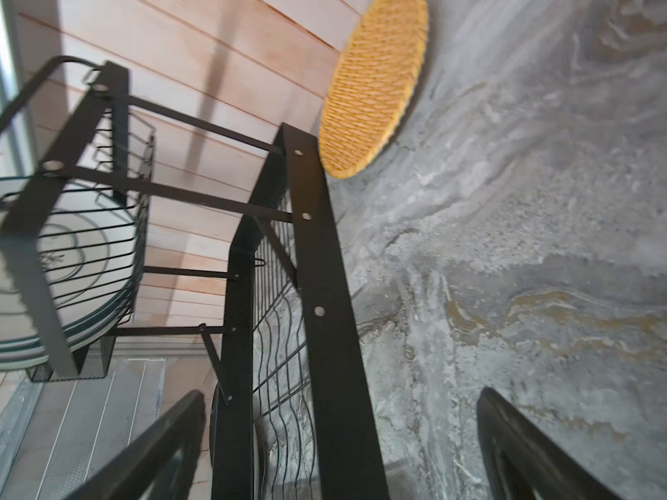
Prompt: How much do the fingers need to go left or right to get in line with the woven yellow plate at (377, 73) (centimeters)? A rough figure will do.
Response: Right by 4 centimeters.

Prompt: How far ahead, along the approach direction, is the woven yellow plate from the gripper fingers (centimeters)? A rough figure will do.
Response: 27 centimeters.

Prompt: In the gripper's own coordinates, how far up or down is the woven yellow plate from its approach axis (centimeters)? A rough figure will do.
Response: Up by 11 centimeters.

